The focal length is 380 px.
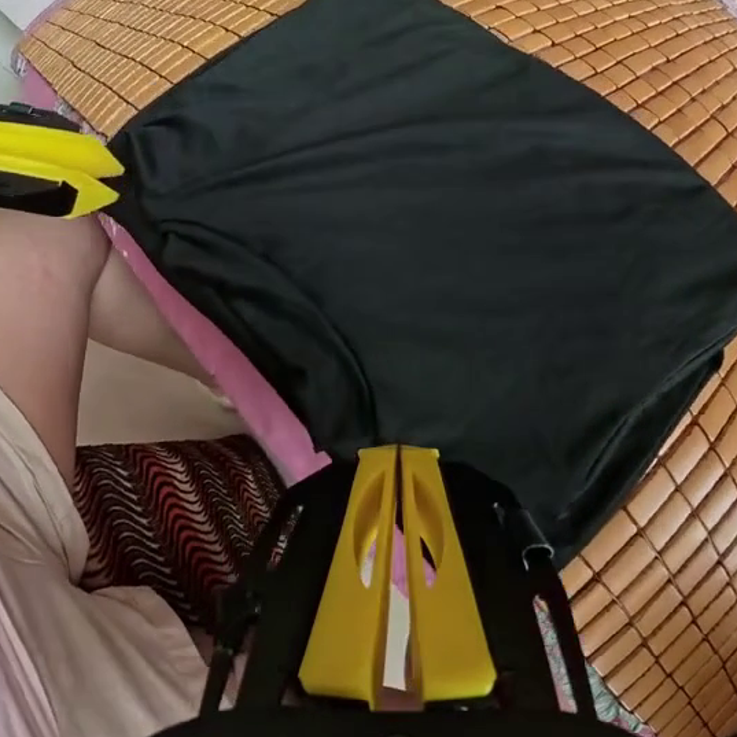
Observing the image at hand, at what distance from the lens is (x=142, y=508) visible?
1.016 ft

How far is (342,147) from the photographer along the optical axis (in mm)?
241

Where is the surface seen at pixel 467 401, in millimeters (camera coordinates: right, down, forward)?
(53, 17, 205)

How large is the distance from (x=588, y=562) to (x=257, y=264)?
0.271 metres

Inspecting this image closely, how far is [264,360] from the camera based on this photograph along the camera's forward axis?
235mm

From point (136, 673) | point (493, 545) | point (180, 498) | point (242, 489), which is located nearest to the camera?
point (493, 545)

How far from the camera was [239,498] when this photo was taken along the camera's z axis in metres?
0.448

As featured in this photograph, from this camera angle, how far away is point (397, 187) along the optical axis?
232 millimetres

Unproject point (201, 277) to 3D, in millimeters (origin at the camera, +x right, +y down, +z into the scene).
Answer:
(-110, -63, 245)

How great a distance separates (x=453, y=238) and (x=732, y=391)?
0.214 metres

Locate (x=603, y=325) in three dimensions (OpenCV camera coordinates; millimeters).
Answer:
(132, -29, 197)

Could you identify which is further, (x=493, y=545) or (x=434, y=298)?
(x=434, y=298)

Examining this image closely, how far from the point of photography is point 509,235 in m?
0.216

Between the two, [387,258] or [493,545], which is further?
[387,258]

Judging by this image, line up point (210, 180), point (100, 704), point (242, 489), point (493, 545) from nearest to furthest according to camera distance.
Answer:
point (493, 545) → point (100, 704) → point (210, 180) → point (242, 489)

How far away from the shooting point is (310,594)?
6.7 cm

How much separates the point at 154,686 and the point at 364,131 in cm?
36.8

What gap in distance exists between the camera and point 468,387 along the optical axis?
20.6cm

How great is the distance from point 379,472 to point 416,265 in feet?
0.497

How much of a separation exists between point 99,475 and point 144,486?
5.0 centimetres

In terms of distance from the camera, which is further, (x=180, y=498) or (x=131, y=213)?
(x=180, y=498)

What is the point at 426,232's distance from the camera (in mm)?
225

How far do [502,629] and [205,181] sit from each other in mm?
301
